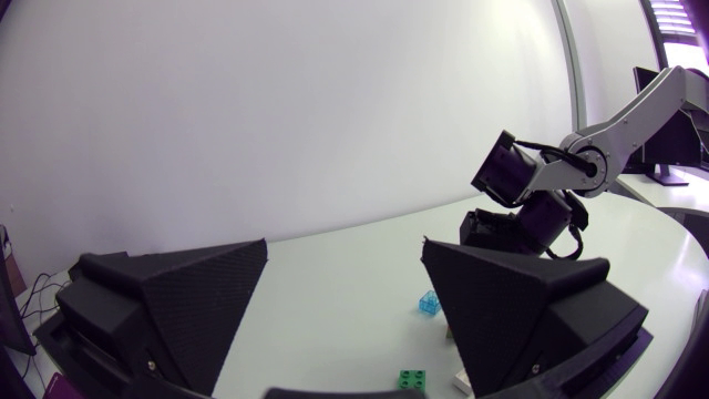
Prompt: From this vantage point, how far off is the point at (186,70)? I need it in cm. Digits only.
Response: 54.1

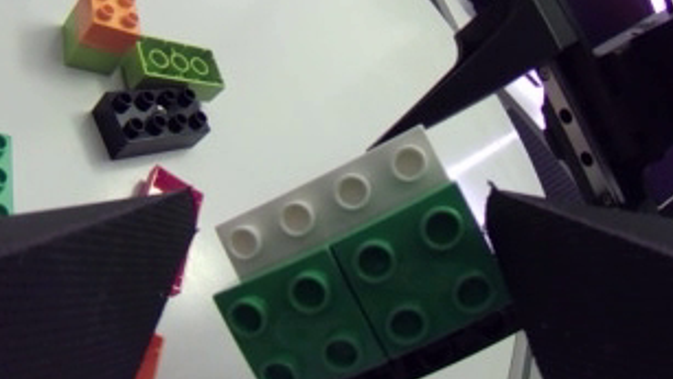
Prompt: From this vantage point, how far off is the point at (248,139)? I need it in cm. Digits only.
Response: 34.0

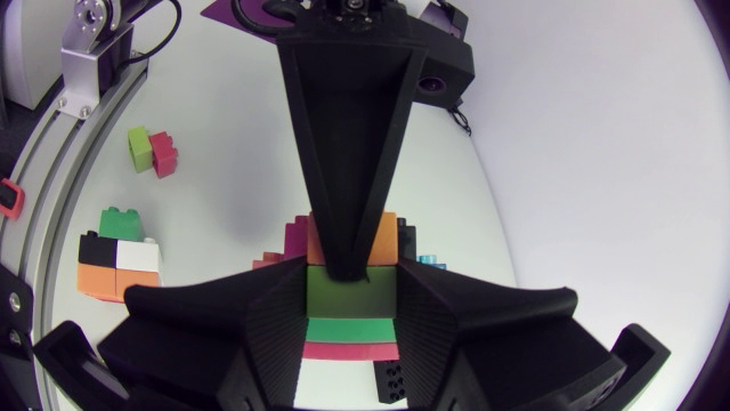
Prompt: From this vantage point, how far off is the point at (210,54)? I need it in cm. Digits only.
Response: 31.1

